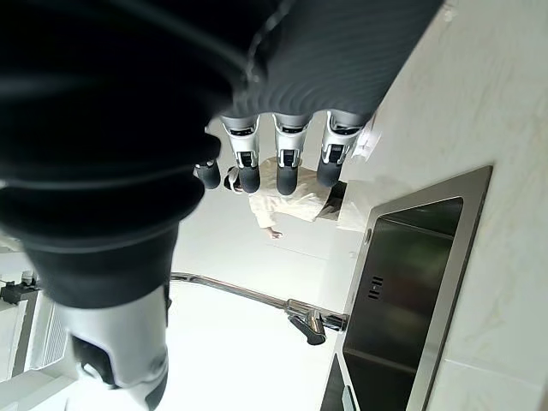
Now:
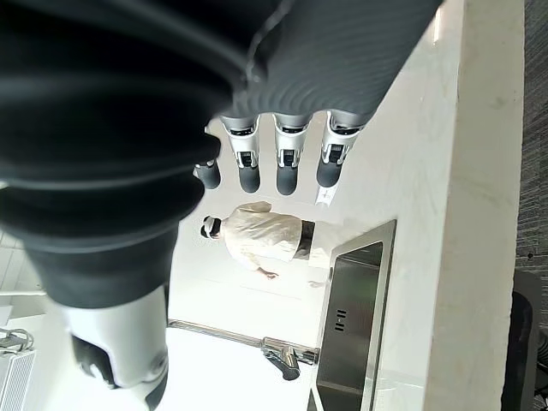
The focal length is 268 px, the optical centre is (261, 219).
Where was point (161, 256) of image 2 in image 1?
on the gripper
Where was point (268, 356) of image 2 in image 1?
[292, 320]
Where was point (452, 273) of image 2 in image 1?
out of view
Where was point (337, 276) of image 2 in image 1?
[377, 240]
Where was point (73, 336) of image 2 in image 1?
on the gripper
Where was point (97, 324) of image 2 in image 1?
on the gripper
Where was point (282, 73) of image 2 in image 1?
on the gripper
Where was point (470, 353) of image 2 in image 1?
out of view
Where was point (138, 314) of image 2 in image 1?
on the gripper
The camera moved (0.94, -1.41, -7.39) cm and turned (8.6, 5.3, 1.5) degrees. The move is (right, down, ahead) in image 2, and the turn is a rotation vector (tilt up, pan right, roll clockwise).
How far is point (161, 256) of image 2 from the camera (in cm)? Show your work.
In image 1: it moves with the camera, so can't triangulate
Depth by eye ≈ 6.4 cm
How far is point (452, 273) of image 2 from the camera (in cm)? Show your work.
In image 1: out of view, so can't triangulate
Depth by eye ≈ 21.5 cm
